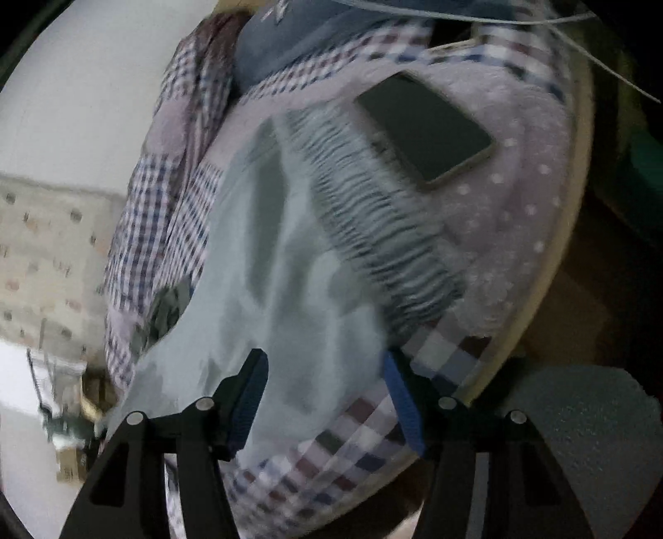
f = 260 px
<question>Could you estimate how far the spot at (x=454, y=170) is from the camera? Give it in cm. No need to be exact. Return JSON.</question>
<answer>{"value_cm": 16}</answer>
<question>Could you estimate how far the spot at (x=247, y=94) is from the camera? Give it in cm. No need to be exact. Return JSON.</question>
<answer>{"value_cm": 69}</answer>
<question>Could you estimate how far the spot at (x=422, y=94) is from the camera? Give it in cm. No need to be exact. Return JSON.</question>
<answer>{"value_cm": 18}</answer>
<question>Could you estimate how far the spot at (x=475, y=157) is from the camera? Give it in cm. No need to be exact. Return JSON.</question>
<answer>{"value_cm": 15}</answer>
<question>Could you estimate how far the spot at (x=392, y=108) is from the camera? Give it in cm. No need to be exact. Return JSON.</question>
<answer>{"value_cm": 20}</answer>
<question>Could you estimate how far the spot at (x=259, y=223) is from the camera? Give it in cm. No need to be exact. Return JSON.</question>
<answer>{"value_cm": 21}</answer>
